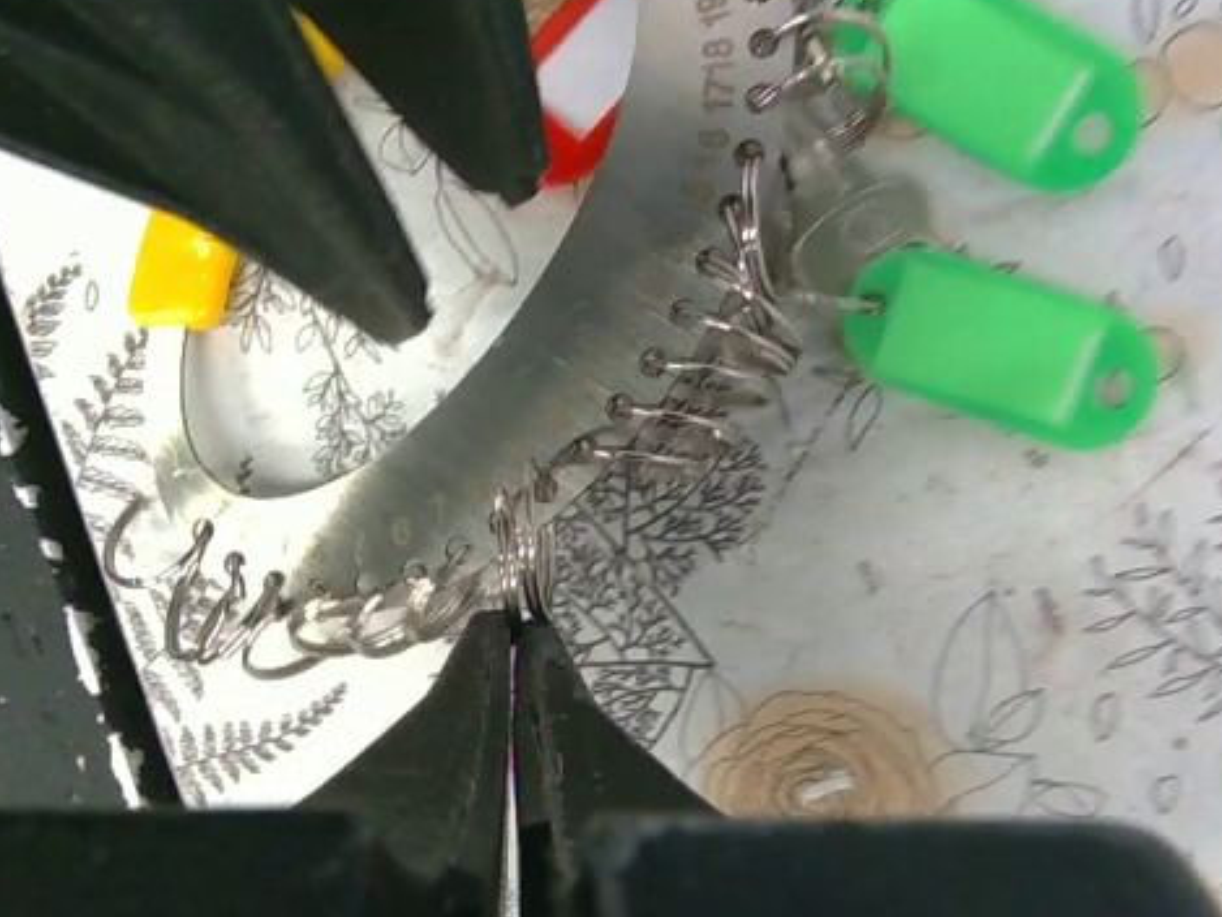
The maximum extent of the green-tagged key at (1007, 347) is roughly 4.7 centimetres.
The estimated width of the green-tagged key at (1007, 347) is 2.1 centimetres.
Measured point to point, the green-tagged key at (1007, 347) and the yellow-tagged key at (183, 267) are 13.1 centimetres apart.
